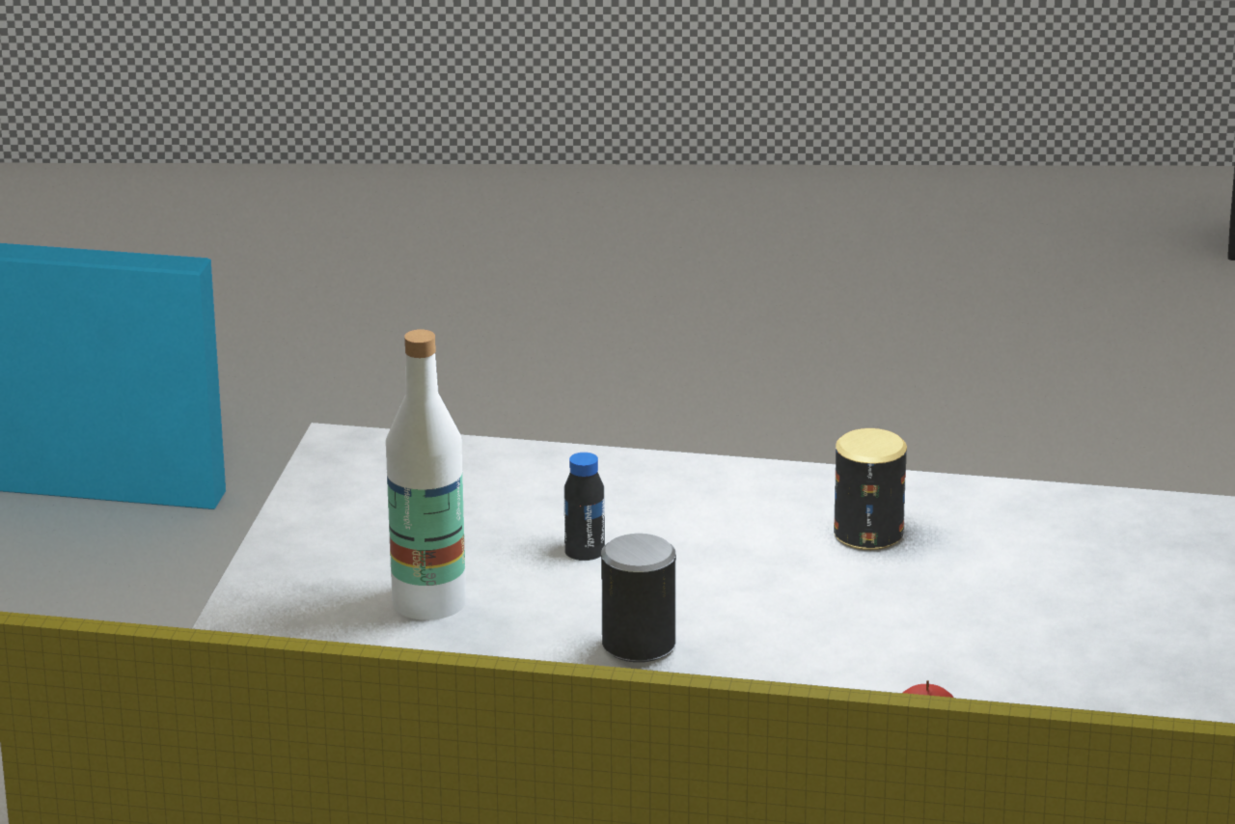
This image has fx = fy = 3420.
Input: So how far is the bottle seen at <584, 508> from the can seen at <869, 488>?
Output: 30 centimetres
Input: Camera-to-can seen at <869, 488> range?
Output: 356 centimetres
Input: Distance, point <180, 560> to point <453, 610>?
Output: 153 centimetres
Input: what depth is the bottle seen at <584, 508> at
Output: 355 centimetres
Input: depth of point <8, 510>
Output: 507 centimetres
